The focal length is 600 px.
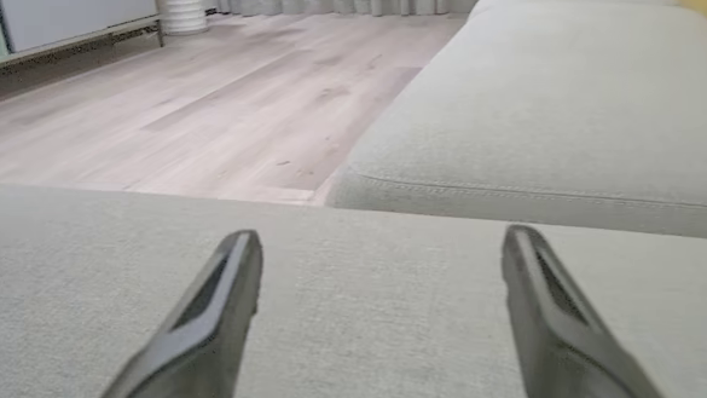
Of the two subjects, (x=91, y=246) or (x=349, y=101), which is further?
(x=349, y=101)

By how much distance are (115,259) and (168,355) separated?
32.8 centimetres

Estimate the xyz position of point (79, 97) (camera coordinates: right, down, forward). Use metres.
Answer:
(-1.045, -0.387, 2.291)

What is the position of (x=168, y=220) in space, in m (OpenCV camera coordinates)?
(-0.136, 0.016, 0.442)

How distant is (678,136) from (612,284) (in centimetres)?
33.4

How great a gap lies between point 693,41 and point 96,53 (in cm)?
282.0

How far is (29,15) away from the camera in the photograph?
231.0cm

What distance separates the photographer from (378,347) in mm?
281

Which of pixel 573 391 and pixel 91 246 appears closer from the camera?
pixel 573 391

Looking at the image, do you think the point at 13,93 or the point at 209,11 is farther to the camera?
the point at 209,11

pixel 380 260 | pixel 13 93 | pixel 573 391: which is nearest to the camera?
pixel 573 391

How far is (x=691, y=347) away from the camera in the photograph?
0.890 ft

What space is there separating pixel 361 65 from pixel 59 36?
1.24 meters

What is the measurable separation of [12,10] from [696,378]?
2.56 meters

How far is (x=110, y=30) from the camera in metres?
2.73

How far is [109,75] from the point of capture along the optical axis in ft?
8.43

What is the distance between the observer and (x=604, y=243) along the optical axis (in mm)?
378

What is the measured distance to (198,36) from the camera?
328.4 cm

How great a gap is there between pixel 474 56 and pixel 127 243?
2.208ft

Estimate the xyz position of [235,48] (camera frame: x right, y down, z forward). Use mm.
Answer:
(-590, -747, 2979)

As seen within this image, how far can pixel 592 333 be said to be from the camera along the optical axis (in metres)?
0.08

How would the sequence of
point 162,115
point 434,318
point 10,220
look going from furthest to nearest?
point 162,115 → point 10,220 → point 434,318

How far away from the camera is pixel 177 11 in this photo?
3266 millimetres
